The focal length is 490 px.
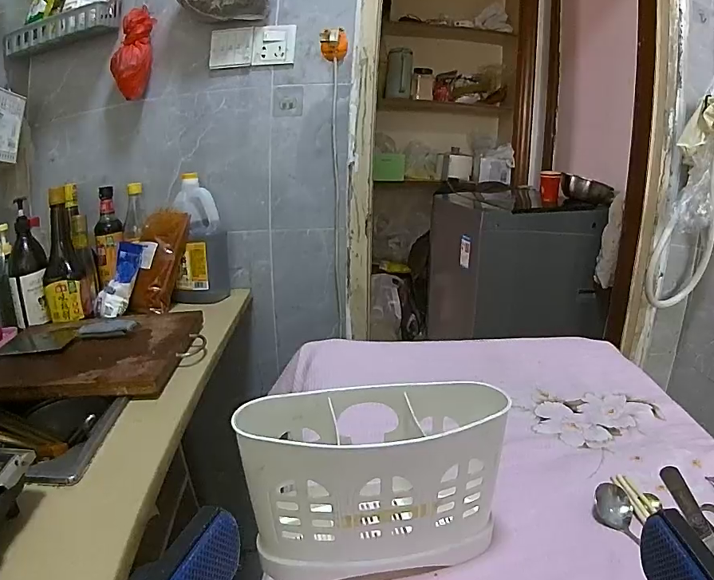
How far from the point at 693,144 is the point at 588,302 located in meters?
0.718

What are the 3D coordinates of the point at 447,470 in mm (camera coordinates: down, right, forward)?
(115, 56, 296)

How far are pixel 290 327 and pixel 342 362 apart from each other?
421 mm

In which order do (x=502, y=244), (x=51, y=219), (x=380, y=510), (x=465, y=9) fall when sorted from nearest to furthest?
(x=380, y=510), (x=51, y=219), (x=502, y=244), (x=465, y=9)

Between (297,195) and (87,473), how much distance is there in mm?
688

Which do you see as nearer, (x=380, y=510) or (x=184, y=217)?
(x=380, y=510)

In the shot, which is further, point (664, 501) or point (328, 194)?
point (328, 194)

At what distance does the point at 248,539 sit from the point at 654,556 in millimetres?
1312

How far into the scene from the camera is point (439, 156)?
2.210 meters

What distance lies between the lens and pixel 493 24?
2.030 m

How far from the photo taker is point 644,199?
3.456ft

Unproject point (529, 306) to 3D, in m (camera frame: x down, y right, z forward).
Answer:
(0.045, 0.531, 1.459)

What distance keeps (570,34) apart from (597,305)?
1.192 meters

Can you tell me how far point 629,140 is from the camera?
1385 millimetres

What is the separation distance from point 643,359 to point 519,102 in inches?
57.57

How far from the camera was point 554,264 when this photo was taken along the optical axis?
1.432m

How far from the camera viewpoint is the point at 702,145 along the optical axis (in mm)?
856

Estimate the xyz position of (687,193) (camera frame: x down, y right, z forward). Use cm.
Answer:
(-24.0, 69.4, 87.6)

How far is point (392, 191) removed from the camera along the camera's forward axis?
223.5 cm

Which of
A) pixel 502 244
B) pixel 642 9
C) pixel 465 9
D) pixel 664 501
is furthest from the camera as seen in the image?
pixel 465 9

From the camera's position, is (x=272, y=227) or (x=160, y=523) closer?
(x=160, y=523)

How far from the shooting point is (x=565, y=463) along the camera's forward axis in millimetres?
436

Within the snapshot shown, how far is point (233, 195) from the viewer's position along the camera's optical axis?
0.970 m
